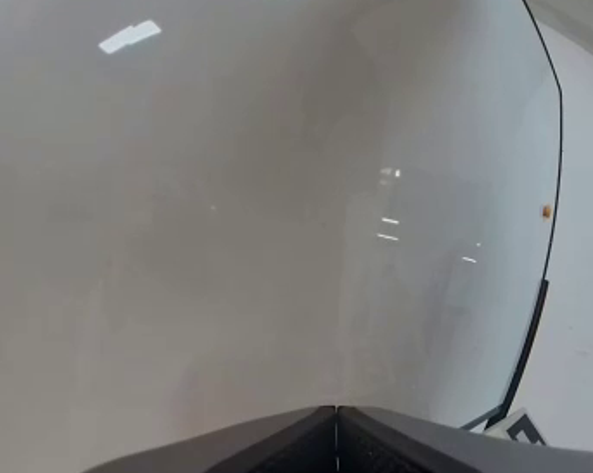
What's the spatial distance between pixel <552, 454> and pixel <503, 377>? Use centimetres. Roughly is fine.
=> A straight line from pixel <552, 454> to pixel <503, 377> would be 56 cm long.
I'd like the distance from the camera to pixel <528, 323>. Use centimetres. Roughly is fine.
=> From the viewpoint of this photo, pixel <528, 323> is 43 cm away.
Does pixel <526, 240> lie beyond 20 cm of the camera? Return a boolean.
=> true
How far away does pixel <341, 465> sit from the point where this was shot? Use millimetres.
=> Pixel <341, 465> sits 80 mm from the camera.
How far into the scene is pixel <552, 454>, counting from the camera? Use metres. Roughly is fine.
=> Pixel <552, 454> appears at a camera distance of 0.03 m.
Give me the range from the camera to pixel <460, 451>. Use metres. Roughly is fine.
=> The distance between the lens and pixel <460, 451> is 0.05 m.
